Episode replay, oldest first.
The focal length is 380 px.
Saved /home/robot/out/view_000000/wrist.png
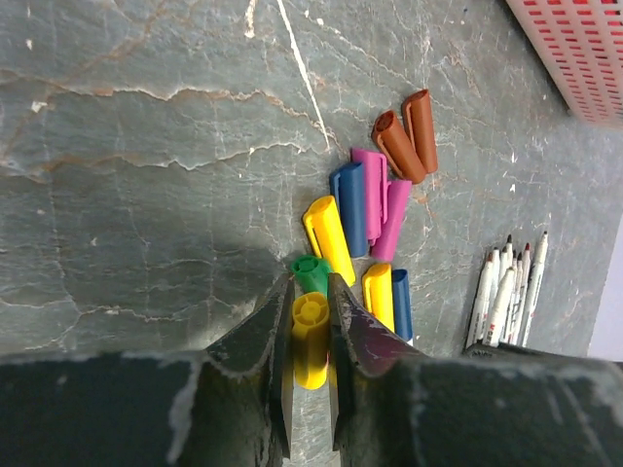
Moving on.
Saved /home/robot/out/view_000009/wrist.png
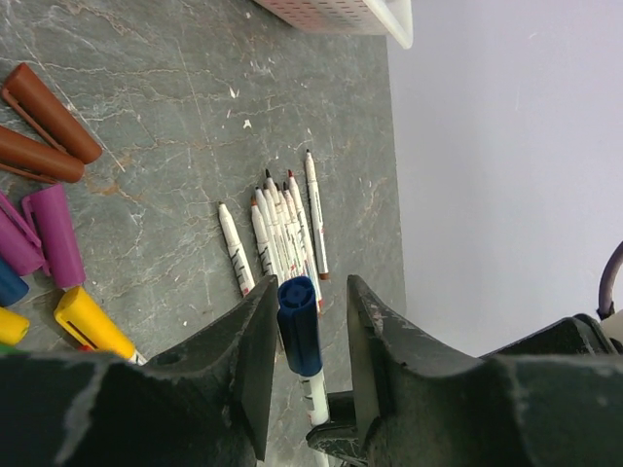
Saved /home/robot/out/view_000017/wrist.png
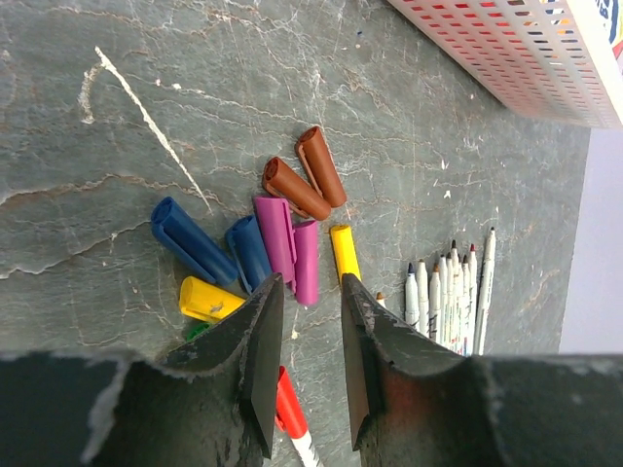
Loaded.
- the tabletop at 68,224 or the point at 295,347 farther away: point at 295,347
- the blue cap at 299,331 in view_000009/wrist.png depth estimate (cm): 11.9
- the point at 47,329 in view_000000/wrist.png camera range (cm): 10.1
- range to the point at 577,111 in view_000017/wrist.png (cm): 29.7
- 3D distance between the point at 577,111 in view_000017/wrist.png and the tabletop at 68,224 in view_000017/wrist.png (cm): 34.9
